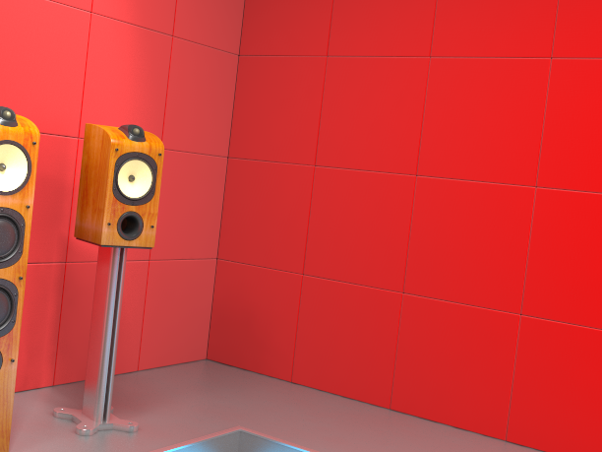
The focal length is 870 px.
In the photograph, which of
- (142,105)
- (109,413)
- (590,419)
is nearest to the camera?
(109,413)

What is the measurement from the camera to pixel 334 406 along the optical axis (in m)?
3.72

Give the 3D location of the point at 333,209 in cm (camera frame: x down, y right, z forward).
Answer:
(-8, 15, 394)

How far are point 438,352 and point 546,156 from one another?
902mm

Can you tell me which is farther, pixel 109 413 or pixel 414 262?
pixel 414 262

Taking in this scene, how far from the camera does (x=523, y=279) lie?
3487 mm

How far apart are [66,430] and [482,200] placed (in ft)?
6.03

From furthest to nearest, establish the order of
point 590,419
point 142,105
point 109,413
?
point 142,105, point 590,419, point 109,413

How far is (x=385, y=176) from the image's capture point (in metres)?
3.81

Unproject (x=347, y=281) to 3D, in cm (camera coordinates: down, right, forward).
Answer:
(24, 20, 389)

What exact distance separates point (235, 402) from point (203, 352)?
74 cm

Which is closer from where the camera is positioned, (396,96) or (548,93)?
(548,93)

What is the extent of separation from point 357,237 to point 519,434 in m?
1.04

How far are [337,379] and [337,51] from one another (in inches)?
57.6

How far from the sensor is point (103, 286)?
2.99 metres

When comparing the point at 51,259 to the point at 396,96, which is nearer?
the point at 51,259

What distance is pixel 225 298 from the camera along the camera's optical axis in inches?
167

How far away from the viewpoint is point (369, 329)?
3836 mm

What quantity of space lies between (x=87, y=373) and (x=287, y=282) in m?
1.25

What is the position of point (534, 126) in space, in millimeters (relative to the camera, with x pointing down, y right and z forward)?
(-387, 904, 3470)

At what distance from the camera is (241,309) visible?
4.20 meters

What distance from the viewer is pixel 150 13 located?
367 cm

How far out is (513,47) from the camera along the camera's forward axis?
3517 mm
